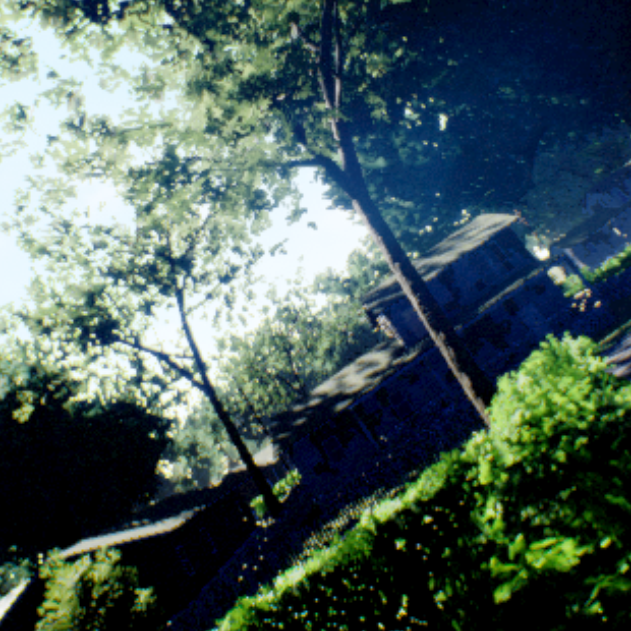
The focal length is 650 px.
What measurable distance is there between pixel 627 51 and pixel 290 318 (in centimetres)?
5271

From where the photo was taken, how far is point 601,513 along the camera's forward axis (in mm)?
4159

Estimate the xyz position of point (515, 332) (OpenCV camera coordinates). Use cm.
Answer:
(1267, 73, 4284)

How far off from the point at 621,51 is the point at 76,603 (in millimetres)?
33169

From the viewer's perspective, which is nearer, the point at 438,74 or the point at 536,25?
the point at 536,25

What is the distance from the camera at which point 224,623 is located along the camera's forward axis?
15199 mm

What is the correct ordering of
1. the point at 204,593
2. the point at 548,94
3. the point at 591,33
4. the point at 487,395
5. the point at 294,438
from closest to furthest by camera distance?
the point at 487,395, the point at 591,33, the point at 548,94, the point at 204,593, the point at 294,438

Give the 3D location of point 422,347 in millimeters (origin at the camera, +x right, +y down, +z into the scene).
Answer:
(6260, 1524, 39936)

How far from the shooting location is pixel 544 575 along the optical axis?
4378mm

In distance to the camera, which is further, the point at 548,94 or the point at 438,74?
the point at 438,74

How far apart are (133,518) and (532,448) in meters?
42.8

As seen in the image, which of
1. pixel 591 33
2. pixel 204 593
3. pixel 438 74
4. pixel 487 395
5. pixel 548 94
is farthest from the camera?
pixel 204 593

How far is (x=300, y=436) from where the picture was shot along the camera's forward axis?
139 feet

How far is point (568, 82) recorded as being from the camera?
29.8 m

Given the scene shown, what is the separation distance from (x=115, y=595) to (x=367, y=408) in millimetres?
26034

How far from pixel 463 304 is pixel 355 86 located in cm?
1691

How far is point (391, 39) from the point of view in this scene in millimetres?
33019

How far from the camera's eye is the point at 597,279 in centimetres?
6267

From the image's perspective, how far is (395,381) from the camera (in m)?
43.2

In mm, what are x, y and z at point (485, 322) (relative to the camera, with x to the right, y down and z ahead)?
(10835, 103, 43067)

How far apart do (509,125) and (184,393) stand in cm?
3511

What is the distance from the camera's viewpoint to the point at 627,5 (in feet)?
102

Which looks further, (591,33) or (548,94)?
(548,94)
